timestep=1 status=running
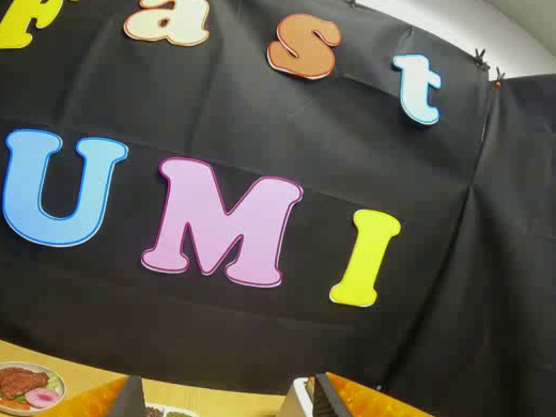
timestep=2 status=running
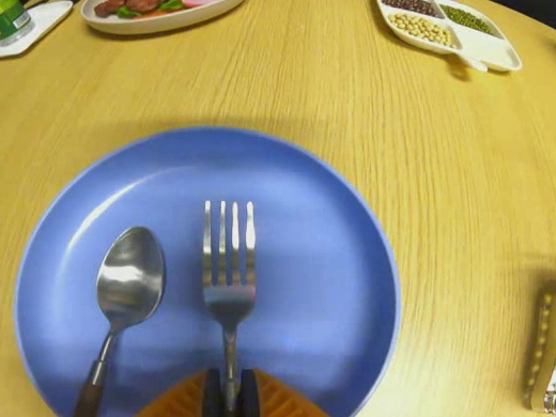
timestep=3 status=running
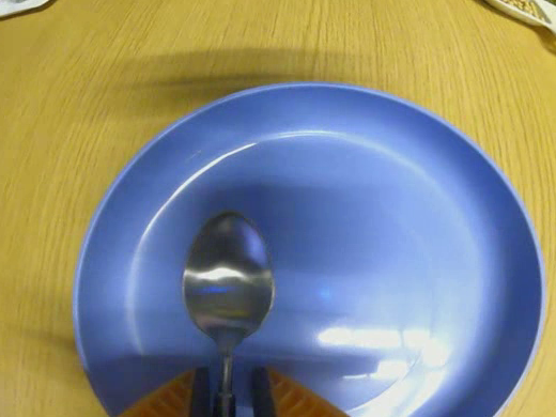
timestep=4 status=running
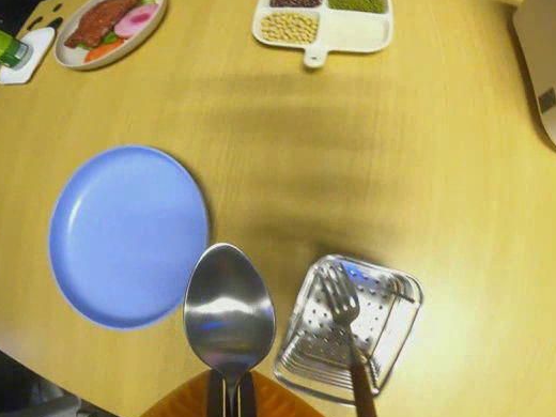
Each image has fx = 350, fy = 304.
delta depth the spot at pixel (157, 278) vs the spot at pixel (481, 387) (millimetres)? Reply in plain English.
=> Subtracting the depth of the spot at pixel (481, 387) from that of the spot at pixel (157, 278) gives 90 mm.
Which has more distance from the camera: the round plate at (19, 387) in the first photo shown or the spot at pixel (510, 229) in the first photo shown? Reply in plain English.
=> Comparing the round plate at (19, 387) in the first photo shown and the spot at pixel (510, 229) in the first photo shown, the more distant object is the spot at pixel (510, 229) in the first photo shown.
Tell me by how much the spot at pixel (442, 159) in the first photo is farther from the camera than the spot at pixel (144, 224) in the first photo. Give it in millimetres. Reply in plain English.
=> With the spot at pixel (144, 224) in the first photo set to zero depth, the spot at pixel (442, 159) in the first photo sits at 182 mm.
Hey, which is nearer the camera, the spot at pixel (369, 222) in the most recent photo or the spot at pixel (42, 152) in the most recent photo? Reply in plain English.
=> Comparing how far the spot at pixel (369, 222) in the most recent photo and the spot at pixel (42, 152) in the most recent photo are from the camera, the nearer is the spot at pixel (369, 222) in the most recent photo.
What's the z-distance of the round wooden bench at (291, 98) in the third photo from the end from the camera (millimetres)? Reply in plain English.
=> The distance from the camera to the round wooden bench at (291, 98) in the third photo from the end is 258 mm.
